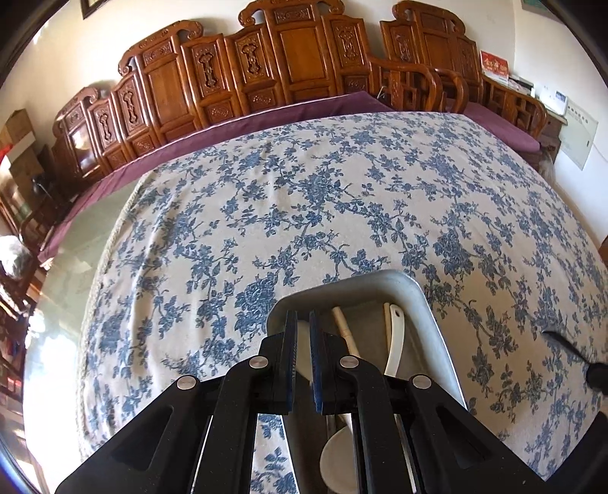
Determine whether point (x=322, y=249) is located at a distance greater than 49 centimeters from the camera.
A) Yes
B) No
B
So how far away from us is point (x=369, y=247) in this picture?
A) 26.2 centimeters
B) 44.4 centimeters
A
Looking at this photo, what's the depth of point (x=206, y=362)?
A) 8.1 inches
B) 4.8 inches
A
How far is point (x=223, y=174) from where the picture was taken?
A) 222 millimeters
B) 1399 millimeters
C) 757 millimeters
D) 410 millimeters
D
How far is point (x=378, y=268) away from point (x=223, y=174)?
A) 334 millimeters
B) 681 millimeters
A
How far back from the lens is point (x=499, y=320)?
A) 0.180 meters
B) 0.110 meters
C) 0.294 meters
A
